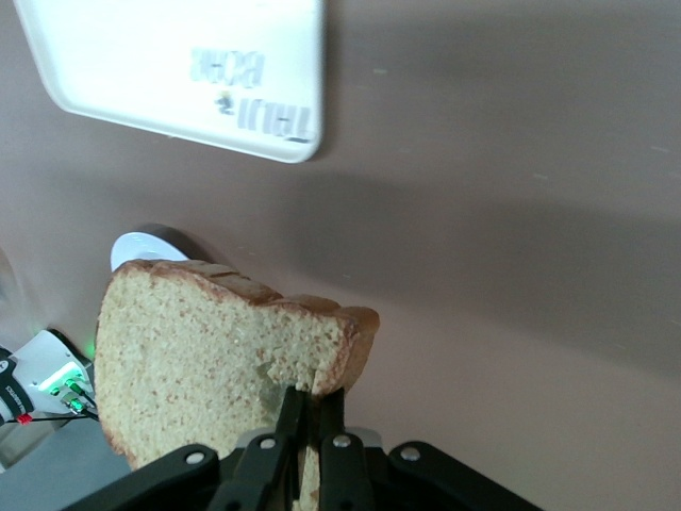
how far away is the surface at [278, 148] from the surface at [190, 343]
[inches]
Around 9 inches

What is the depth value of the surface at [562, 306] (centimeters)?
Around 31 centimeters

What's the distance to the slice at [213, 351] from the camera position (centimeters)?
Around 17 centimeters

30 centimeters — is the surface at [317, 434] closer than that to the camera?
Yes

